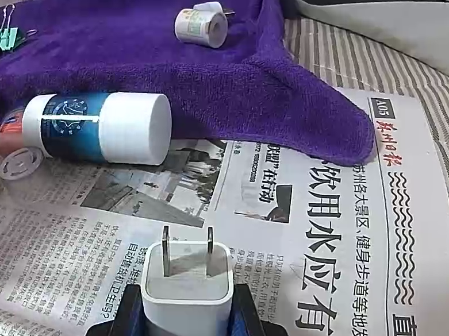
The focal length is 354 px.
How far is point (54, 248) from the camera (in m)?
0.147
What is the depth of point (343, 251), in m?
0.132
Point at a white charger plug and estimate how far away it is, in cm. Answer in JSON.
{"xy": [187, 281], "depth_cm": 10.1}
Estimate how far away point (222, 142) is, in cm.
18.3
